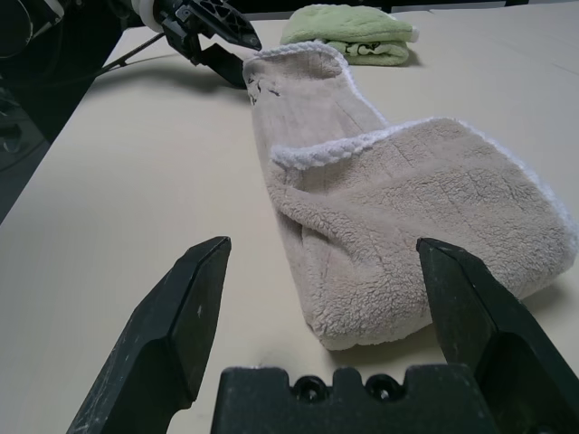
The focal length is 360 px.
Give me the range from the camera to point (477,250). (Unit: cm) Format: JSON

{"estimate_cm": 15.9}

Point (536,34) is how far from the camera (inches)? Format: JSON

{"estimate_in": 23.9}

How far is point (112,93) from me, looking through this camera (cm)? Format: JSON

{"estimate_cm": 35.2}

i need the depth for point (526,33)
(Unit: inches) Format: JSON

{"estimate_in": 24.0}

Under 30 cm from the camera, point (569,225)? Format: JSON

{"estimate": true}

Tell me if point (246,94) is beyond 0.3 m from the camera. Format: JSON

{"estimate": true}

